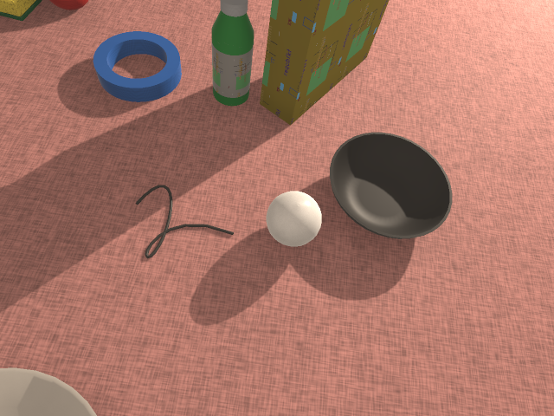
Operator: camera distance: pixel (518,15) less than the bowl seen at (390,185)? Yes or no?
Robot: no
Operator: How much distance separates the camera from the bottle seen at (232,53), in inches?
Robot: 17.6
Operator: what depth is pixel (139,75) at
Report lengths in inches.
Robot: 20.7
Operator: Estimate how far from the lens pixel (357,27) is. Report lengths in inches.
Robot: 19.4
